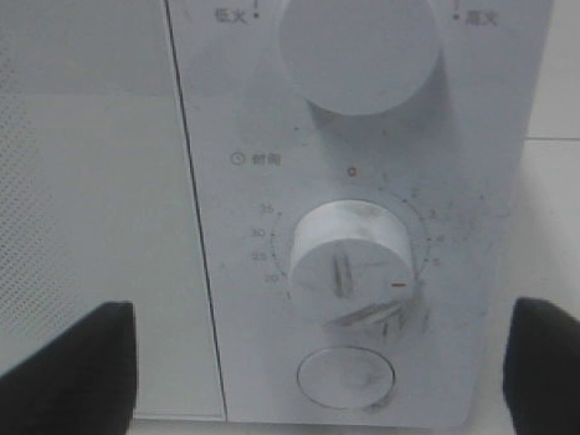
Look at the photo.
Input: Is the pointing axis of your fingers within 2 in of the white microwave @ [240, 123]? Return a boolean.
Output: True
